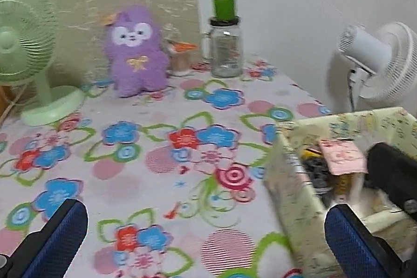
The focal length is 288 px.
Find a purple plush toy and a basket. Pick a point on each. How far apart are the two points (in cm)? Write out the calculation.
Purple plush toy: pixel (136, 56), depth ~ 61.3 cm
Basket: pixel (290, 205), depth ~ 26.4 cm
Offset across the image ~ 32.4 cm
Depth offset = 61.3 - 26.4 = 34.9 cm
Total distance = sqrt(offset across the image**2 + depth offset**2) = sqrt(32.4**2 + 34.9**2) = 47.6 cm
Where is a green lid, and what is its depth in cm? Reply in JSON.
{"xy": [224, 9], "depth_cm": 60.6}
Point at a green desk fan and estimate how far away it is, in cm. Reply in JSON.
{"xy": [13, 42], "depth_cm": 42.4}
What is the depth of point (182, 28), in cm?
73.5
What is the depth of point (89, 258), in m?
0.284
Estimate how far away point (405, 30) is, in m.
0.662
